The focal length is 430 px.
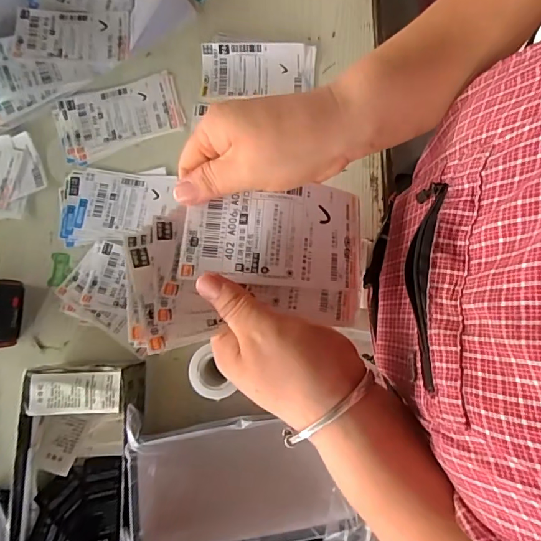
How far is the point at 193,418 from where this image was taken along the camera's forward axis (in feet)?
1.731

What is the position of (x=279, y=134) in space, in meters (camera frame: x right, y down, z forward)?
(0.007, -0.082, 0.252)

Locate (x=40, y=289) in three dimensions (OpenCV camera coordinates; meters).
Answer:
(-0.265, 0.019, 0.556)

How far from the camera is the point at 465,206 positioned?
0.734 ft

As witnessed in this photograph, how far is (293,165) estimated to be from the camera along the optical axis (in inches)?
10.21

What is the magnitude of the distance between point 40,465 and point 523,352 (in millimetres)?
485

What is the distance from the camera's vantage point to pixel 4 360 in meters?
0.553

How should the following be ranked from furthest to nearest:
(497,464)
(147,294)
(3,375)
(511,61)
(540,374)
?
(3,375), (147,294), (511,61), (497,464), (540,374)

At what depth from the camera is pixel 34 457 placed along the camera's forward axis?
493 mm

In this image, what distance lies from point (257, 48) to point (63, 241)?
340 mm

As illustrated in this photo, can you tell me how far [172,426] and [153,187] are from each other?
0.281m

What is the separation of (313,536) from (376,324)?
23.1 centimetres

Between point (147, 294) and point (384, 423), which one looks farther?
point (147, 294)

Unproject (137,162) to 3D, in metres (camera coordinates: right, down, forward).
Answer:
(-0.160, -0.137, 0.554)

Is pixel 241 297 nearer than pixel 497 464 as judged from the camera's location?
No

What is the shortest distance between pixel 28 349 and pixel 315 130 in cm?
45.7

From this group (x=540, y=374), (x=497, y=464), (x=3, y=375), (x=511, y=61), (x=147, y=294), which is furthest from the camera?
(x=3, y=375)

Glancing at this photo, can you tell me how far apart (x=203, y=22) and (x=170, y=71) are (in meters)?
0.079

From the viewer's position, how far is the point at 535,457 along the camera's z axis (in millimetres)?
169

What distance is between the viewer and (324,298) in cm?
30.4

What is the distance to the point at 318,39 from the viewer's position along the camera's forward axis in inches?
21.42

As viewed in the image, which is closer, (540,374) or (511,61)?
(540,374)

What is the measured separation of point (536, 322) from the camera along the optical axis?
17.2 centimetres
